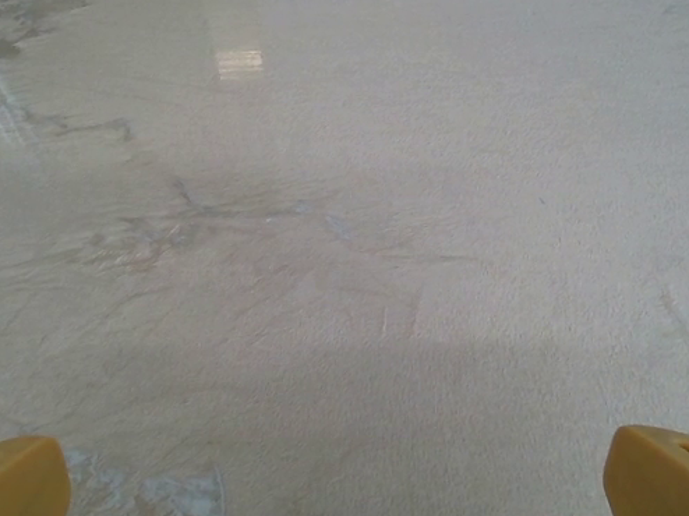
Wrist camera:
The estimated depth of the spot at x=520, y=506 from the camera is 14.2 centimetres.
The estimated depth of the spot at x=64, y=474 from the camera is 9.4 centimetres.
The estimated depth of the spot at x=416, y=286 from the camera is 18.3 centimetres.
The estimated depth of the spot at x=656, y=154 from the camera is 21.8 centimetres.
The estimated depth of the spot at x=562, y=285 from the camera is 18.2 centimetres.
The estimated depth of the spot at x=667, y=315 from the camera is 17.5 centimetres.
